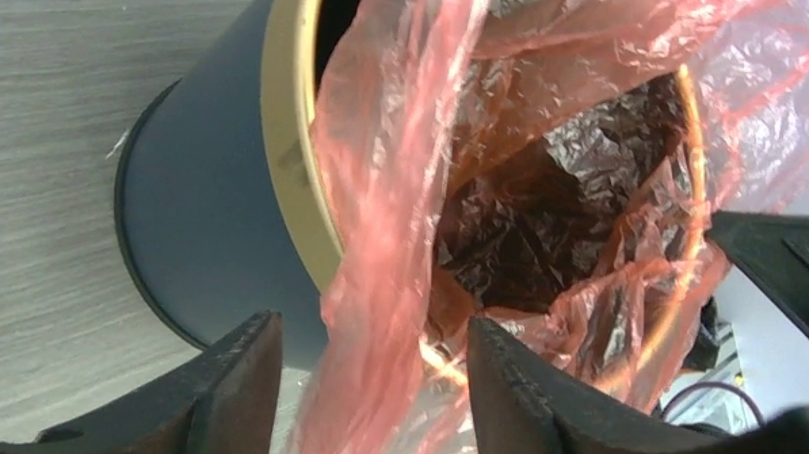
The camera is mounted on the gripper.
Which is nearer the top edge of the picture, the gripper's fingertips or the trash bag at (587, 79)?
the trash bag at (587, 79)
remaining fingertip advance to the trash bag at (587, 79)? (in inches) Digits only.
3.5
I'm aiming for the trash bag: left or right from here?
right
